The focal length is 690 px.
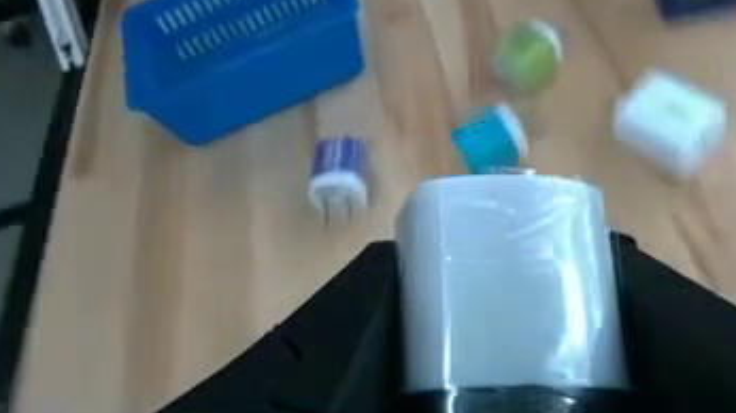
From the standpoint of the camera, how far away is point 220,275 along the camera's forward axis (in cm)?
40.8

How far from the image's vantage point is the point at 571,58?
0.414 m

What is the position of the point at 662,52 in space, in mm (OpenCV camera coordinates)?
(176, -92, 393)

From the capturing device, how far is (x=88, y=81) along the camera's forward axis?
56.2cm

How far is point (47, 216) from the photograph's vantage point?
0.484 metres

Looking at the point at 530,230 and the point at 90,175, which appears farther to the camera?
the point at 90,175

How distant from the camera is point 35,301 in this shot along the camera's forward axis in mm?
443

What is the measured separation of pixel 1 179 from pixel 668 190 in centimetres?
176.4

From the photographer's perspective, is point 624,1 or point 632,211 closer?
point 632,211

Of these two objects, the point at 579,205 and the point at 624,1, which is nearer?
the point at 579,205

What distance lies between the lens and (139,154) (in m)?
0.492

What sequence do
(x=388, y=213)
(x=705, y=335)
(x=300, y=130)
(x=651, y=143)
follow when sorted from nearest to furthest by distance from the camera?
(x=705, y=335) → (x=651, y=143) → (x=388, y=213) → (x=300, y=130)

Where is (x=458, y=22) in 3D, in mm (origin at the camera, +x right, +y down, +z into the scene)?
(63, -126, 466)

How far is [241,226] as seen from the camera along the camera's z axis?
0.422 metres

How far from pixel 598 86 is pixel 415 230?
0.338 meters

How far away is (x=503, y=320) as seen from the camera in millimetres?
84

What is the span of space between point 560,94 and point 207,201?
226 mm

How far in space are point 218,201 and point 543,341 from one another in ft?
1.235

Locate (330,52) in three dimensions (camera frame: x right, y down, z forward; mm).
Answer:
(-22, -97, 436)

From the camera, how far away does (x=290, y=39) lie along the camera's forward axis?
41.7 centimetres

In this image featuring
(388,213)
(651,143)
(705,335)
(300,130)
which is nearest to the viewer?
(705,335)

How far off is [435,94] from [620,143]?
122 mm

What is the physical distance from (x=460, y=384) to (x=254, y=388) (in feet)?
0.087
